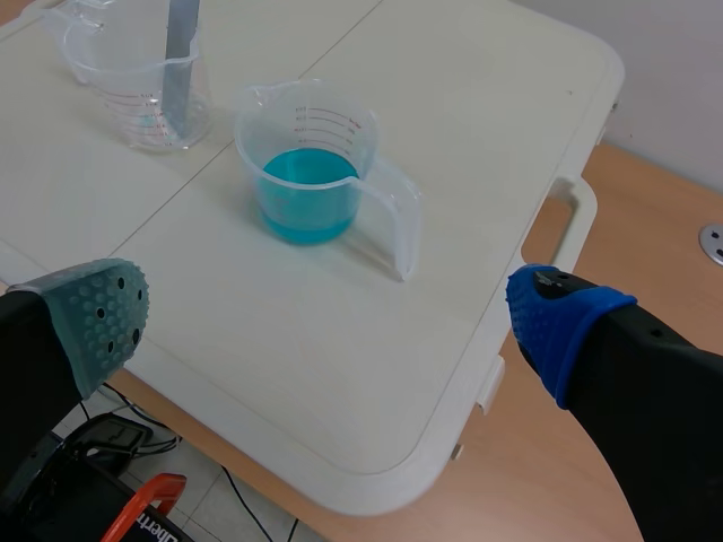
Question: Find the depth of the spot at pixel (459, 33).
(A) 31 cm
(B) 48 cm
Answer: B

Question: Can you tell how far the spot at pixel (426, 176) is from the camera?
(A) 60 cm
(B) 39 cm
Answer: B

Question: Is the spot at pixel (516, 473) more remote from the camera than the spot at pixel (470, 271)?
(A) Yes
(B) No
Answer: A

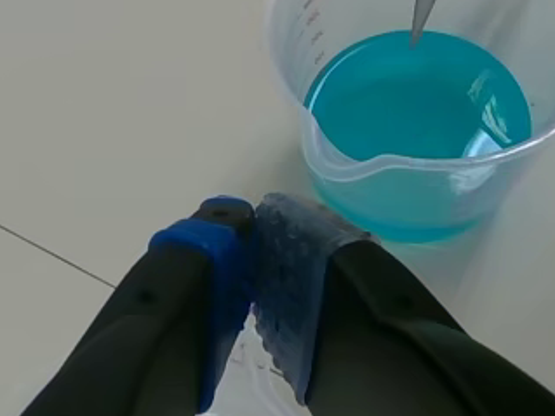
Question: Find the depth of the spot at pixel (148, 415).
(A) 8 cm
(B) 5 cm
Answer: A

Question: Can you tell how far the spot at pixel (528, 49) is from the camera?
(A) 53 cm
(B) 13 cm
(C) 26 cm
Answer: C

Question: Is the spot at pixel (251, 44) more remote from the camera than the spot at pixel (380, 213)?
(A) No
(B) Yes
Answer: B

